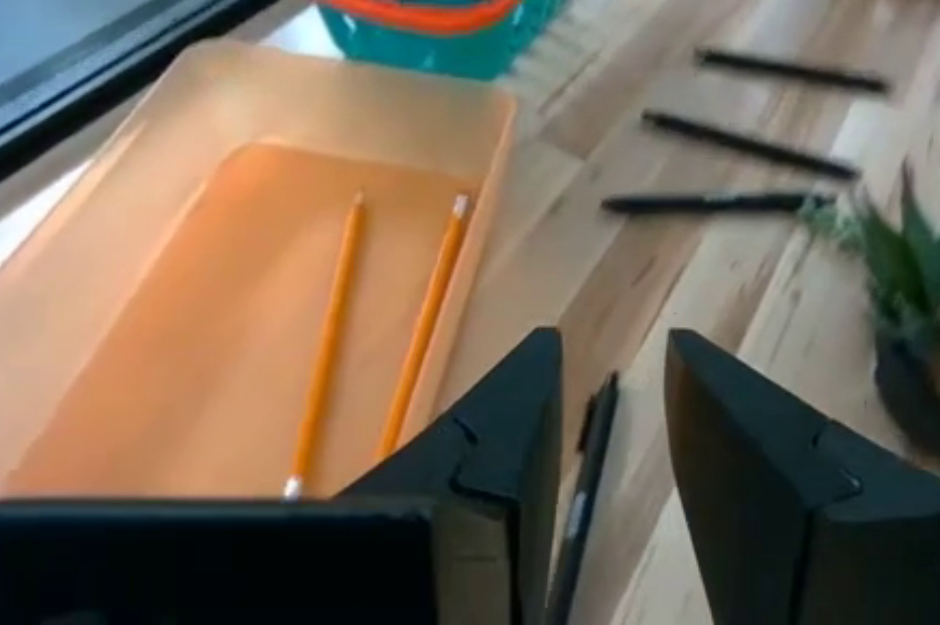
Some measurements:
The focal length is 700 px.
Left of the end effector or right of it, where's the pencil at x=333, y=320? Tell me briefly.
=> The pencil at x=333, y=320 lies to the gripper's left.
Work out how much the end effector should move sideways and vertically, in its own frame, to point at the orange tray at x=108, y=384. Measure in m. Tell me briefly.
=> Shift 0.223 m left and 0.118 m down.
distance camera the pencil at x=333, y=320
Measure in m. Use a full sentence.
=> From the viewpoint of this photo, the pencil at x=333, y=320 is 0.351 m away.
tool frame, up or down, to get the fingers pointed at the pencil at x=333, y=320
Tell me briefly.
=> Shift down.
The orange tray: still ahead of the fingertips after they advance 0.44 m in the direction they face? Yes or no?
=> no
